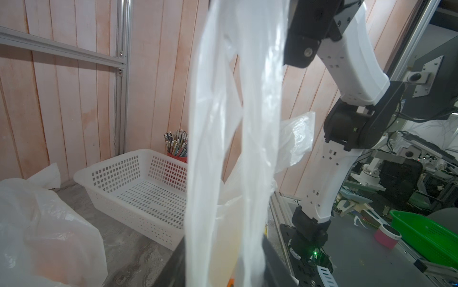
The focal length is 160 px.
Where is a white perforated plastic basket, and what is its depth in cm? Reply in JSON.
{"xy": [134, 184], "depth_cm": 57.1}
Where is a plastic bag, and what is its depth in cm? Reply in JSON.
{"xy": [51, 245], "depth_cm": 23.3}
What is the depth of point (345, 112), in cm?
35.2
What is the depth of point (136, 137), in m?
0.727
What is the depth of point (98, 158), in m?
0.644
